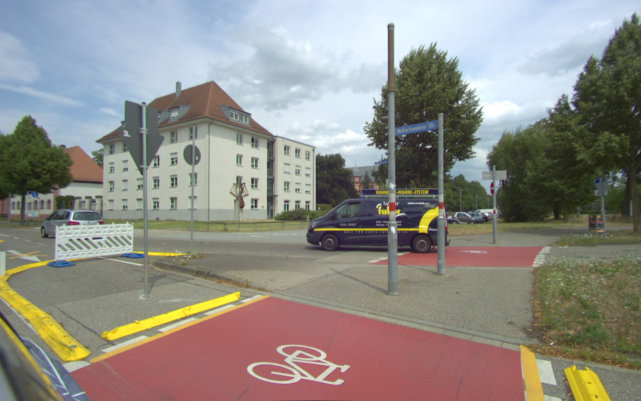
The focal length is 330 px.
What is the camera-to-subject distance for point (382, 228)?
11.9 metres

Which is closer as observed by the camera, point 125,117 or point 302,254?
point 125,117

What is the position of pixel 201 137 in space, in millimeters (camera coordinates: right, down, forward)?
(-13340, -7050, 38802)

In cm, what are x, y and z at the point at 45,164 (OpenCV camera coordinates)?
(-2774, -344, 3422)

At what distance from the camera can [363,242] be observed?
1194 centimetres

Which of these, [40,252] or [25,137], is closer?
[40,252]

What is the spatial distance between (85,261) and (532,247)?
16.4m

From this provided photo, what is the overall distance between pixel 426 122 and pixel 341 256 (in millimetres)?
4904

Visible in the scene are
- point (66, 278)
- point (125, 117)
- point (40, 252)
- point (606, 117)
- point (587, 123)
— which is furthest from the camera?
point (587, 123)

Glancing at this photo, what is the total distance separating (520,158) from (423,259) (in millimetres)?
31155

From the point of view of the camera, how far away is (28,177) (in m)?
33.5

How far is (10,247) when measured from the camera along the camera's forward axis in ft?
48.6

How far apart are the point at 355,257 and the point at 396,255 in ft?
4.84

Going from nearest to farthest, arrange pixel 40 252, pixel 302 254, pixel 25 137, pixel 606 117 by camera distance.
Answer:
pixel 302 254 < pixel 40 252 < pixel 606 117 < pixel 25 137

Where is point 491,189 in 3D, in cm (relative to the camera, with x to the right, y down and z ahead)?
(820, -43, 1553)

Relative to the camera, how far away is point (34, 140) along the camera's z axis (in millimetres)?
34727

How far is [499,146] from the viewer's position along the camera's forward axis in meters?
37.3

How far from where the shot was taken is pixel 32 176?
3402cm

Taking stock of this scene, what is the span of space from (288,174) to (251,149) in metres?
8.88

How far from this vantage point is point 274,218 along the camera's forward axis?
161 ft

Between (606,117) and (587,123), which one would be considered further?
(587,123)

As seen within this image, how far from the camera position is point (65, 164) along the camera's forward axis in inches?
1446

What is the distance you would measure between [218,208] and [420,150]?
84.9 feet
